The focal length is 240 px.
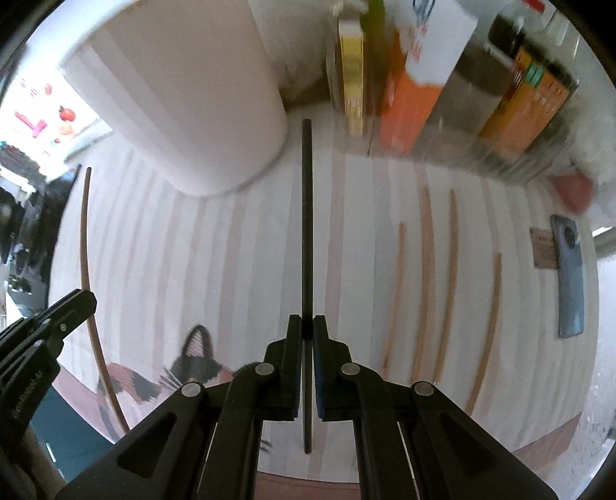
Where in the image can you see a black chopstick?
(306,215)

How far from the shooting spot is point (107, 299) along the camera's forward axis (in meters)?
0.212

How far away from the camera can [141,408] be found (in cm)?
17.7

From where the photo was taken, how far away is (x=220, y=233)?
205mm

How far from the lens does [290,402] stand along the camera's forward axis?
0.208ft

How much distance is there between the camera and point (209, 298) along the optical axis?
0.633 ft

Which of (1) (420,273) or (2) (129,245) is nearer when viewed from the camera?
(1) (420,273)

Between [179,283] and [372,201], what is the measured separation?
190 mm

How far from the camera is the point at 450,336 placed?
6.32 inches

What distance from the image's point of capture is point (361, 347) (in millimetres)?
169

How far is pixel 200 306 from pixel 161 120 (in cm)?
16.2

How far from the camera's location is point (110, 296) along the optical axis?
0.212m

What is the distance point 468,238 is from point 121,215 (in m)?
0.393

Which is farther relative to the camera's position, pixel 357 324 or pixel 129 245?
pixel 129 245

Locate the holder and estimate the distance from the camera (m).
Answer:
(185, 96), 0.128 m

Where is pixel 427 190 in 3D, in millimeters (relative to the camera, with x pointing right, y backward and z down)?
(108, -188, -65)

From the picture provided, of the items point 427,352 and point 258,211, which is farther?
point 258,211

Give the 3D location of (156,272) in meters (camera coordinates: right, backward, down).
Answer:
(-0.155, -0.207, 0.011)

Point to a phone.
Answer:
(570,277)

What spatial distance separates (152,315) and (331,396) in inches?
8.31
